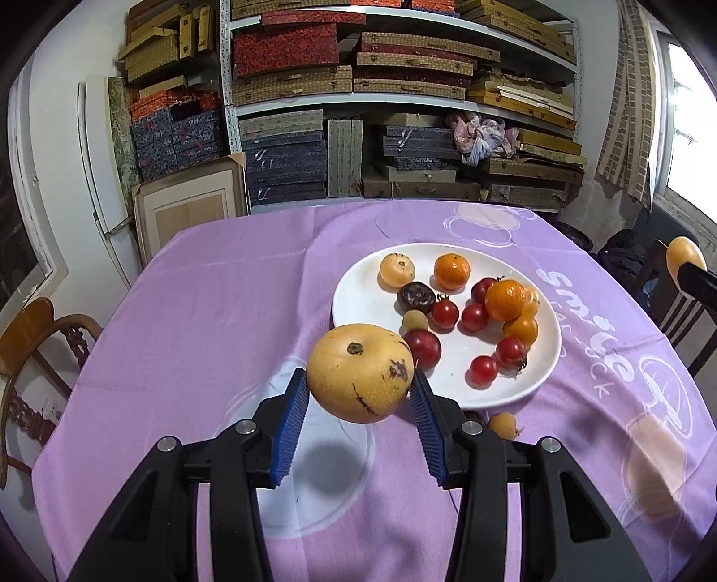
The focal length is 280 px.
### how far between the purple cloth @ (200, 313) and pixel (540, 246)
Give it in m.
0.616 meters

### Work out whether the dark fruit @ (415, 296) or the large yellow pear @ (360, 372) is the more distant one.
the dark fruit

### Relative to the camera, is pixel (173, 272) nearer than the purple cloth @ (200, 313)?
no

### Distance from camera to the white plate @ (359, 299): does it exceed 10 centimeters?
yes

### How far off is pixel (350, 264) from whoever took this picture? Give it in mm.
399 millimeters

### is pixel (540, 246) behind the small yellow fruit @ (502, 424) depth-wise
yes

